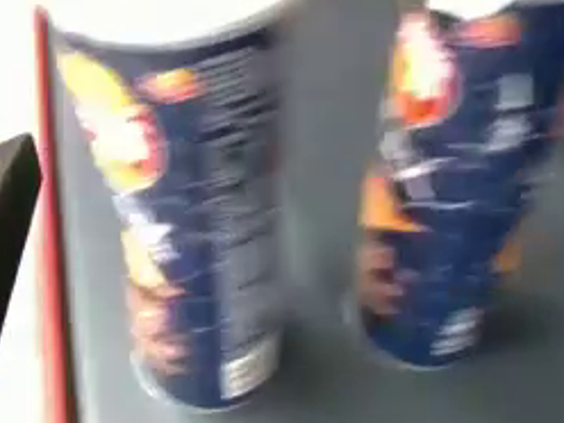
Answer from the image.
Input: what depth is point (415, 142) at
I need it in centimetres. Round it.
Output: 25
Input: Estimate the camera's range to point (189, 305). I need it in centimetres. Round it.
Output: 26
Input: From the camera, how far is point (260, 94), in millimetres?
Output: 202
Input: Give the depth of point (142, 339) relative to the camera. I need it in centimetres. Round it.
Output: 31
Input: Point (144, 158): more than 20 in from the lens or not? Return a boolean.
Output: false
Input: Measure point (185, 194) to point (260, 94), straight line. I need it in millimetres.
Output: 40
